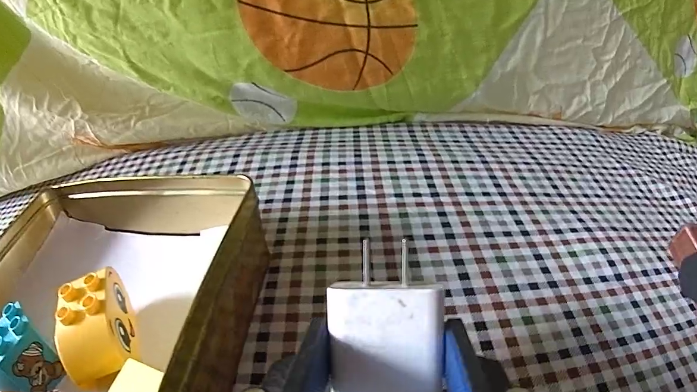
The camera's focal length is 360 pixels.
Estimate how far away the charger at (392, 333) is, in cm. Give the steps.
Actual span ≈ 3.5 cm
Endpoints: (329, 333), (442, 333)
Span in pixels = 442 − 329 = 113 px
Distance from the camera = focal length × actual span / span in pixels = 360 × 3.5 / 113 = 11.2 cm
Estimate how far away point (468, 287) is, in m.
0.202
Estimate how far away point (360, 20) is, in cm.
27.0
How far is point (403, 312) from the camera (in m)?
0.109
